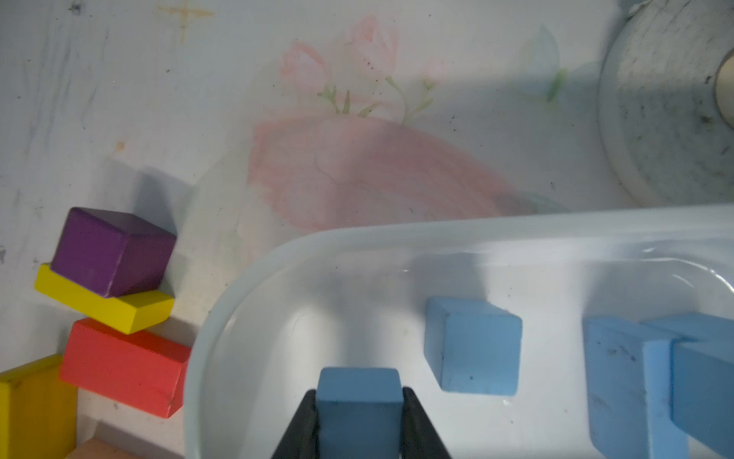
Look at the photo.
- Let me know whether the point at (598,32) is farther from the camera than 7 cm.
A) Yes B) No
- A) Yes
- what is distance of the point at (134,339) to the camera
A) 7 cm B) 13 cm
- B) 13 cm
- The point at (65,319) is it farther from camera than the point at (416,445)?
A) Yes B) No
- A) Yes
- Depth to the point at (628,120), please.
A) 12 cm B) 7 cm
- A) 12 cm
- the camera and the point at (106,93) more than 6 cm apart?
A) Yes B) No
- A) Yes
